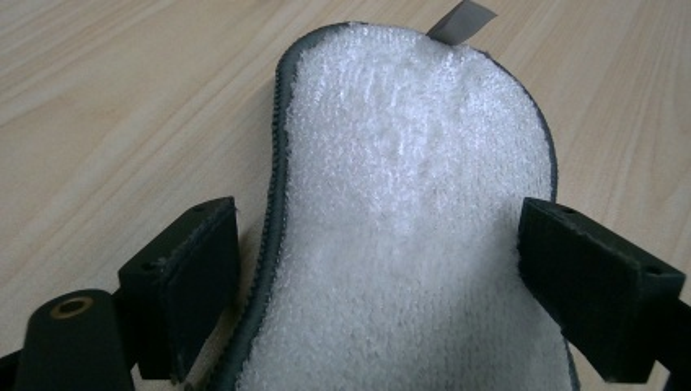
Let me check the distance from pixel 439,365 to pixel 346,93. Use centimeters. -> Around 7.7 cm.
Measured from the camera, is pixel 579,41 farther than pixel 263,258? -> Yes.
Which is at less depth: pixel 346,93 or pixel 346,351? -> Pixel 346,351.
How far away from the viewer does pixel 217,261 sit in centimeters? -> Around 7.7 cm.
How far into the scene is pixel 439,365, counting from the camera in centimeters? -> Around 8.0 cm.
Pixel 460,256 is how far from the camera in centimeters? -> Around 9.0 cm.
